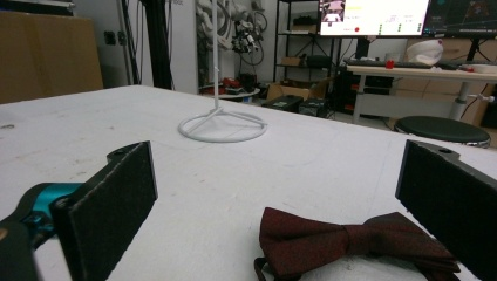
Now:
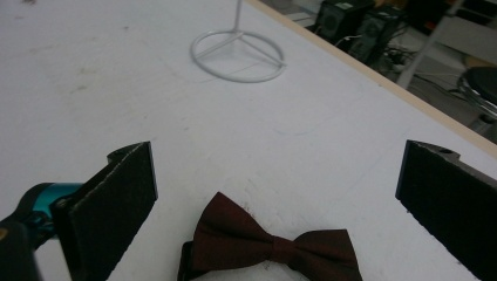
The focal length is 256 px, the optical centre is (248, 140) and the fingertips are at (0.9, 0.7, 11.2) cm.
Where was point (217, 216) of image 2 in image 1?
[276, 224]
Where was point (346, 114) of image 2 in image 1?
[335, 144]
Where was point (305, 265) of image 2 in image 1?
[387, 242]
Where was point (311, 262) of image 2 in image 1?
[389, 236]
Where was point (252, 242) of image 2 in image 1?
[325, 234]
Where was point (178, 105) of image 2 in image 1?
[186, 167]
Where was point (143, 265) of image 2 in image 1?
out of view
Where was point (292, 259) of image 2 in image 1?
[371, 240]
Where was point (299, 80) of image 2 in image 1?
[283, 131]
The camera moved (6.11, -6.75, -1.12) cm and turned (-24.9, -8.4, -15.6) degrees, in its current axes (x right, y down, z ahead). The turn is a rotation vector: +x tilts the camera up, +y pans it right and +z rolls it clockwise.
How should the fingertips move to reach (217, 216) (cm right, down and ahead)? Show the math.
Match in image 1: (276, 224)
Lens distortion: small
With the camera's turn undone = (276, 224) rotated by (24.9, 8.4, 15.6) degrees = (304, 121)
Parallax in y = 121 - 216 = -95 px
Pixels from centre = 121 - 140 = -19 px
Depth = (focal length * move down - pixels from centre * move ahead) / parallax = (256 * (-6.75) - (-19) * (-1.12)) / (-95) = (-1728 - 21.28) / (-95) = -1749.28 / (-95) = 18.4 cm
Right of the camera = (x - centre x) * depth / focal length = (217 - 248) * 18.4 / 256 = -2.2 cm
Down from the camera = (y - centre y) * depth / focal length = (216 - 140) * 18.4 / 256 = 5.5 cm
From the fingertips = (right, down, depth) - fingertips = (-2.2, 5.5, 18.4) - (0.9, 0.7, 11.2) = (-3.1, 4.8, 7.2) cm
Would closing now pinch that exact spot? no
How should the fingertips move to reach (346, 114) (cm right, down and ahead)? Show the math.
Match in image 1: (335, 144)
Lens distortion: small
With the camera's turn undone = (335, 144) rotated by (24.9, 8.4, 15.6) degrees = (399, 57)
Parallax in y = 57 - 114 = -57 px
Pixels from centre = 57 - 140 = -83 px
Depth = (focal length * move down - pixels from centre * move ahead) / parallax = (256 * (-6.75) - (-83) * (-1.12)) / (-57) = (-1728 - 92.96) / (-57) = -1820.96 / (-57) = 31.9 cm
Right of the camera = (x - centre x) * depth / focal length = (346 - 248) * 31.9 / 256 = 12.2 cm
Down from the camera = (y - centre y) * depth / focal length = (114 - 140) * 31.9 / 256 = -3.2 cm
From the fingertips = (right, down, depth) - fingertips = (12.2, -3.2, 31.9) - (0.9, 0.7, 11.2) = (11.3, -3.9, 20.7) cm
Would closing now pinch that exact spot? no
